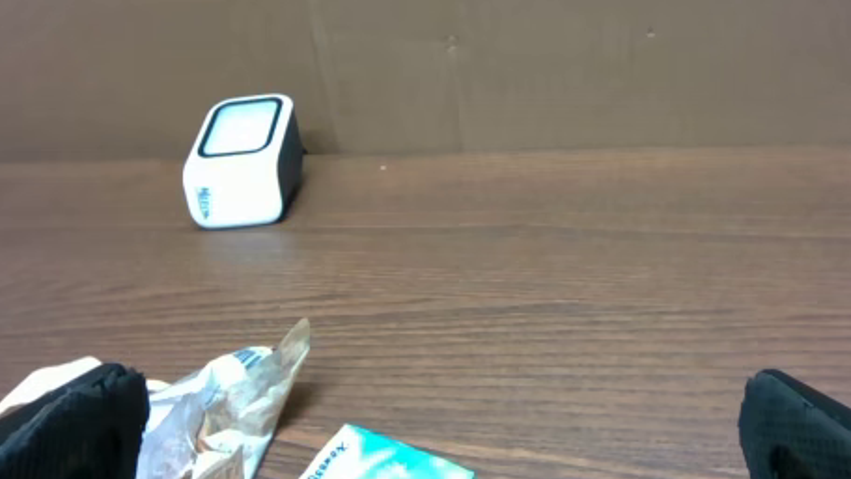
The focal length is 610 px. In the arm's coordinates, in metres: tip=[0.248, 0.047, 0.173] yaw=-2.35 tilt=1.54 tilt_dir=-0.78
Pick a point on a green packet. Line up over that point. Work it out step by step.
Green packet: pixel (370, 476)
Spot straight below the gripper: below the picture
Error right in the picture: about -0.057 m
Error up in the picture: about 0.110 m
Picture right, in the arm's axes = (cos(yaw), sin(yaw)) = (cos(-2.35), sin(-2.35)) = (-0.703, -0.711)
Picture up, in the arm's axes = (-sin(yaw), cos(yaw)) = (0.711, -0.703)
Move = error right * picture right + error up * picture up = -0.057 * (-0.703, -0.711) + 0.110 * (0.711, -0.703) = (0.118, -0.037) m
Goal = tip + move = (0.248, 0.047) + (0.118, -0.037) = (0.366, 0.010) m
Distance to move = sqrt(0.118^2 + (-0.037)^2) = 0.124 m
Lined up already (within 0.02 m)? 0.124 >= 0.02, so no
